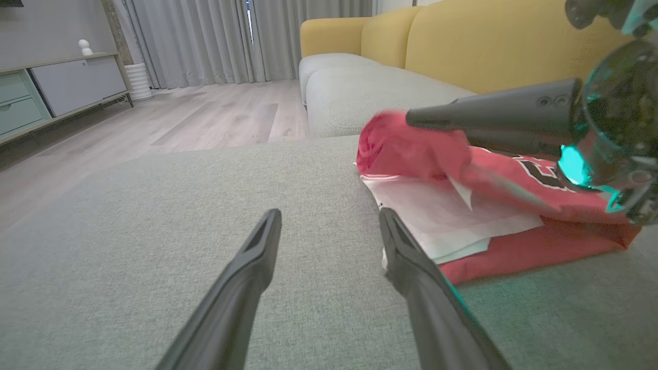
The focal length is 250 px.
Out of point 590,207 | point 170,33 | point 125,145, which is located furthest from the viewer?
point 170,33

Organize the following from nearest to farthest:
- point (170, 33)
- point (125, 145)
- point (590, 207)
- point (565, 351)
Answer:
1. point (565, 351)
2. point (590, 207)
3. point (125, 145)
4. point (170, 33)

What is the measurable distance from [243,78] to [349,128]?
325.3cm

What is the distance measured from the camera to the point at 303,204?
0.26 metres

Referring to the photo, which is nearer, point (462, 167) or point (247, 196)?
point (462, 167)

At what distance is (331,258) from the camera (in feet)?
0.66

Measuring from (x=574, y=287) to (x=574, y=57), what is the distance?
0.69 metres

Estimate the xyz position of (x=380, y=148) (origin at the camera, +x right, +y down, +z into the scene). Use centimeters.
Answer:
(5.0, -4.7, 24.5)

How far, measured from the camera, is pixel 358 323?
0.16m

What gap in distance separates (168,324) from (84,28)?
3378 mm

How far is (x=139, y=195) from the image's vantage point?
0.977 ft

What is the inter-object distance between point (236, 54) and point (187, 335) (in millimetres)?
3773

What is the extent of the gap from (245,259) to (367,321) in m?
0.12

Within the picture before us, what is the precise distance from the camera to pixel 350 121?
2.065 feet

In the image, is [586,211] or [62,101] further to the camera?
[62,101]

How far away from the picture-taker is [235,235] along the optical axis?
224 millimetres

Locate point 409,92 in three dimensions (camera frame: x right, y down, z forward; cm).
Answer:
(24.4, -31.5, 76.0)

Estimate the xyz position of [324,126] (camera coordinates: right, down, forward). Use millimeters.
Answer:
(-14, -188, 680)

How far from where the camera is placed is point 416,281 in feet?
0.24

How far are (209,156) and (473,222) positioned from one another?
1.218ft

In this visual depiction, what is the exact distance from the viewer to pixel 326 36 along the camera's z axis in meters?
2.36

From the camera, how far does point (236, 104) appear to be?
90.05 inches

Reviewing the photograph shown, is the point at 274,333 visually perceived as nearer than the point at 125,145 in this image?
Yes
